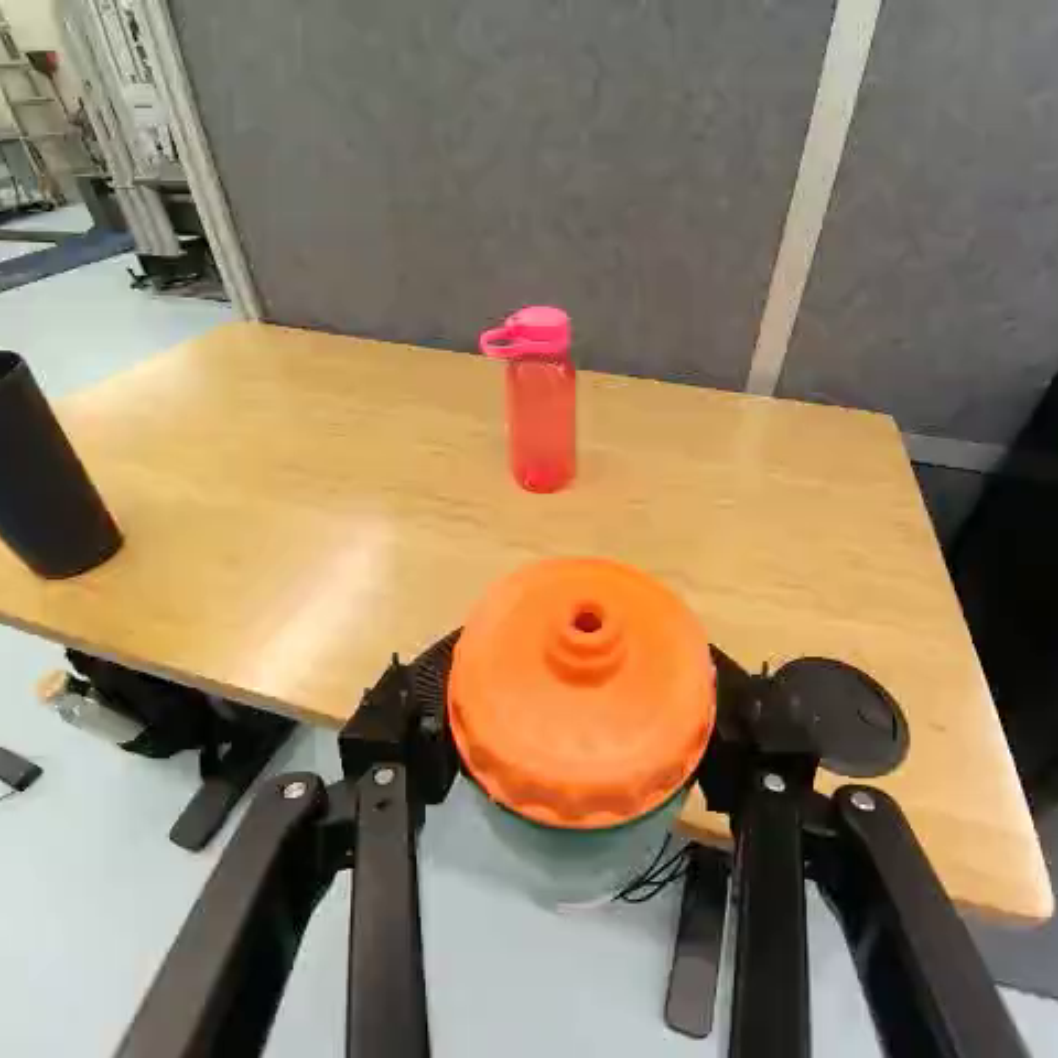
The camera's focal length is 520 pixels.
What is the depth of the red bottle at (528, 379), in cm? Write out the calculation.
Actual size ≈ 17.5 cm
Opposite edges: (522, 309), (539, 492)
Apparent size = √((539 - 522)² + (492 - 309)²) = 184 px
Depth = focal length × actual size / apparent size = 520 × 17.5 / 184 = 49.5 cm
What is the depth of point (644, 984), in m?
0.77
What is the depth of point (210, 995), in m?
0.08
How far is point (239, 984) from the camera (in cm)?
8.7
